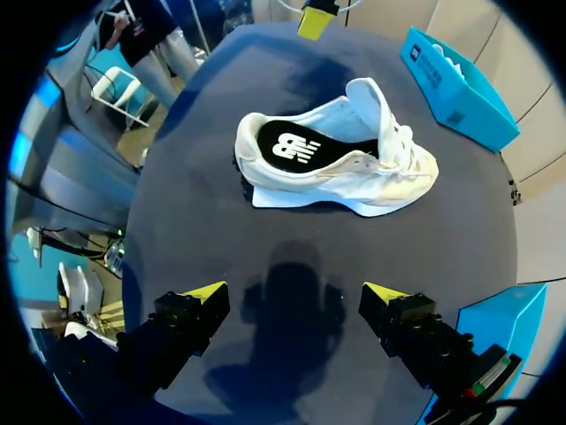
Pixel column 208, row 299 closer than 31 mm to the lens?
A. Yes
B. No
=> B
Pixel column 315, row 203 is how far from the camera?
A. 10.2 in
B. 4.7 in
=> A
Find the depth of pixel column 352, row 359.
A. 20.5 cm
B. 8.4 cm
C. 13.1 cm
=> A
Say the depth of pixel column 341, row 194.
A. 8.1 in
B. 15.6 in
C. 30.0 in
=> A
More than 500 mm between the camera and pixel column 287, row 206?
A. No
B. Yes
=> A
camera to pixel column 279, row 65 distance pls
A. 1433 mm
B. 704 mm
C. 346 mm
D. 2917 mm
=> C
